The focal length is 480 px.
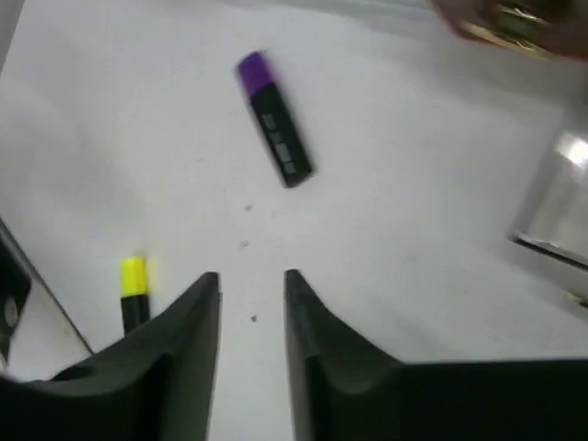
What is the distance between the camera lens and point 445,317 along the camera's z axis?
0.257 m

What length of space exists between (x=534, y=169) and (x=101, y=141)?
399 mm

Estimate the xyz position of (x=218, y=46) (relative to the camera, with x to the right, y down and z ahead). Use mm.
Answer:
(-62, -142, 384)

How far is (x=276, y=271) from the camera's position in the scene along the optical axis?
1.072 feet

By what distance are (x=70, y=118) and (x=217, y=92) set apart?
9.38 inches

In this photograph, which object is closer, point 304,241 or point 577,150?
point 577,150

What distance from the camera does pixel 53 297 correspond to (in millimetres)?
508

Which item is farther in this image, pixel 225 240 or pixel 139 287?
pixel 139 287

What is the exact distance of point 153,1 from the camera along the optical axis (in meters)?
0.446

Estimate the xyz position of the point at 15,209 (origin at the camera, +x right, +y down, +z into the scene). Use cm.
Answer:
(-35.7, -1.5, 58.6)

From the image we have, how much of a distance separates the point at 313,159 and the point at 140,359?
24.9 centimetres

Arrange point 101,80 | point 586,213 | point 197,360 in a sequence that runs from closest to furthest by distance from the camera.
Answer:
1. point 197,360
2. point 586,213
3. point 101,80

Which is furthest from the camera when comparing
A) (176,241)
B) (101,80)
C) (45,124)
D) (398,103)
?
(45,124)

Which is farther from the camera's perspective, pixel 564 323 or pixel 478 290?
pixel 478 290

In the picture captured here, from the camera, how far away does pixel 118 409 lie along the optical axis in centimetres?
5.2

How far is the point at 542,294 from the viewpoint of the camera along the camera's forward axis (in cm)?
23.1

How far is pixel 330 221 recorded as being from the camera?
0.305 metres

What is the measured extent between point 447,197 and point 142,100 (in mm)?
305

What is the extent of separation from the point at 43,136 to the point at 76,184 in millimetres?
110

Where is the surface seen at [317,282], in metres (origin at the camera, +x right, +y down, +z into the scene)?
(0.015, 0.040, 0.307)

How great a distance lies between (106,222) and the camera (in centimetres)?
45.7

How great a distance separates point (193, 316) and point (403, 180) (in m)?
0.201

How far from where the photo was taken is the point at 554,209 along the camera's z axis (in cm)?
23.1
